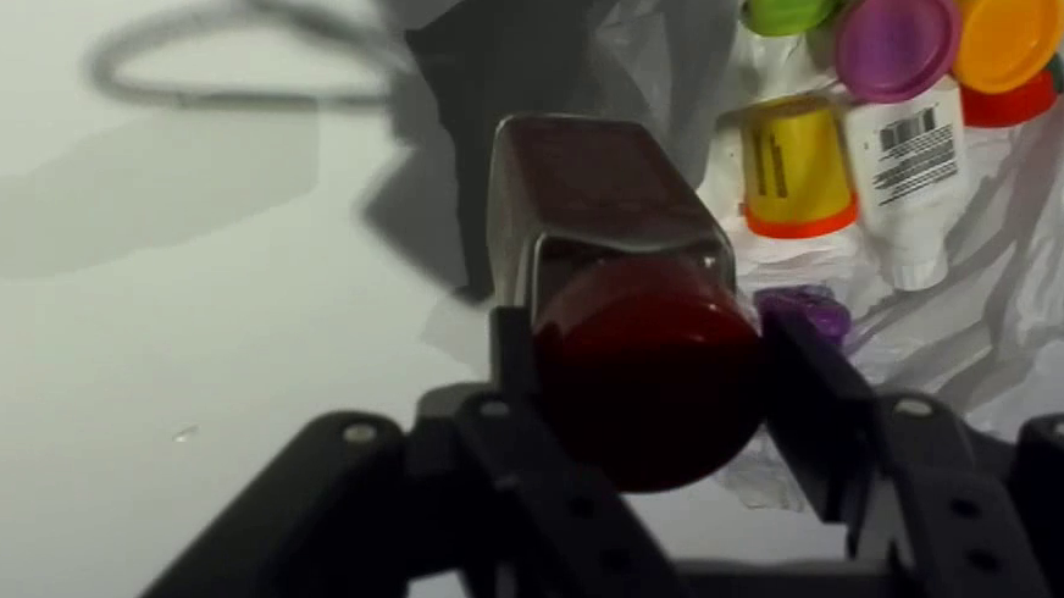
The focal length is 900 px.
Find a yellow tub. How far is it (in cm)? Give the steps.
Position in the image: (798, 162)
Edge pixels: (776, 99), (805, 238)
Apparent span = √((805 - 776)² + (238 - 99)²) = 142 px
Real span ≈ 6.4 cm
Depth = focal length × real span / apparent span = 900 × 6.4 / 142 = 40.6 cm
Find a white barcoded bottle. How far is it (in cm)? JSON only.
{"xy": [912, 170], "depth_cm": 41.5}
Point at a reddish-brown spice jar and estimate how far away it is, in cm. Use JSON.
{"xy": [605, 170], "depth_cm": 20.8}
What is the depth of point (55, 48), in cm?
35.8
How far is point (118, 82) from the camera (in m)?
0.368
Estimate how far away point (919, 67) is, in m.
0.370
